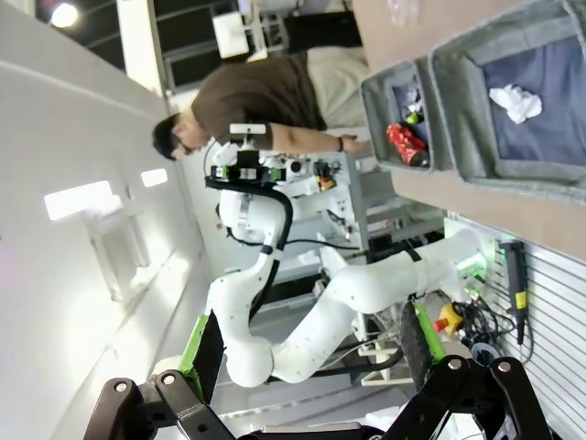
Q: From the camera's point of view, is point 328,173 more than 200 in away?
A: No
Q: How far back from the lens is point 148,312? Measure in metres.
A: 2.837 m
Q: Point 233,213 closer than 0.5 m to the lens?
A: No
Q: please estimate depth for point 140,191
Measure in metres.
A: 3.440 m
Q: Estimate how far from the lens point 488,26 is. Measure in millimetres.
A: 307 mm
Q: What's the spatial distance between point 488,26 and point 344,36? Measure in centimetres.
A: 221.6 cm
